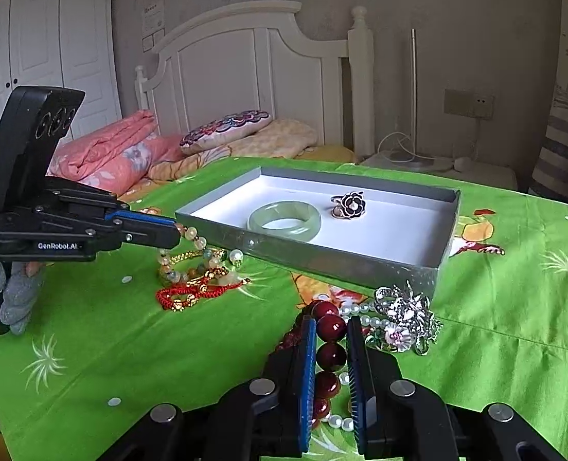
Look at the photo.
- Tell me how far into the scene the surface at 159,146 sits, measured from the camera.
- 1.316 metres
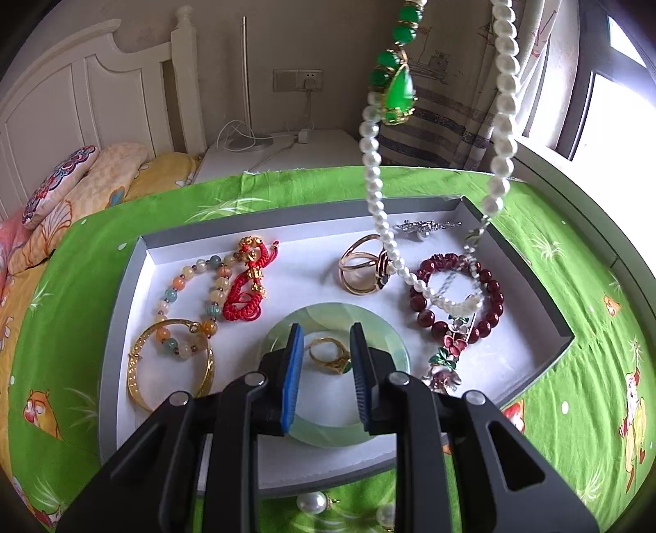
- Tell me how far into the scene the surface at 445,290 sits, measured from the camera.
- 0.171 metres
